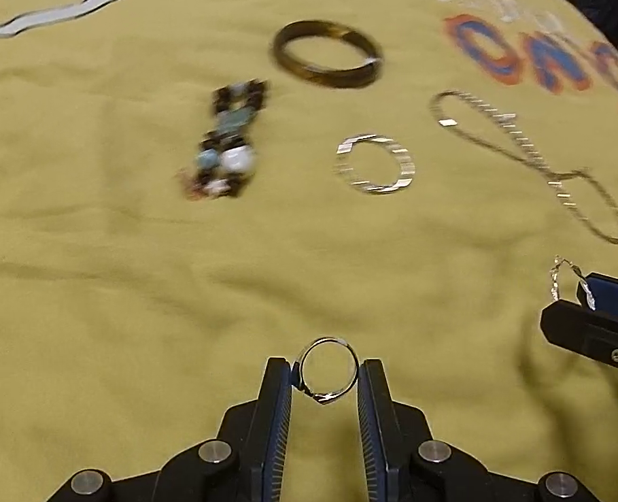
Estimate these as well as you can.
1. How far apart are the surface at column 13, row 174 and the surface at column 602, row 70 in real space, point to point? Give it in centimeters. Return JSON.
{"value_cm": 58.4}
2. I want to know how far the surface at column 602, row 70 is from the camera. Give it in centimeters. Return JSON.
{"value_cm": 38.7}
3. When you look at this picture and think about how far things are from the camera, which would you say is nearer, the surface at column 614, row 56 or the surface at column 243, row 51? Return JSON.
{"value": "surface at column 243, row 51"}
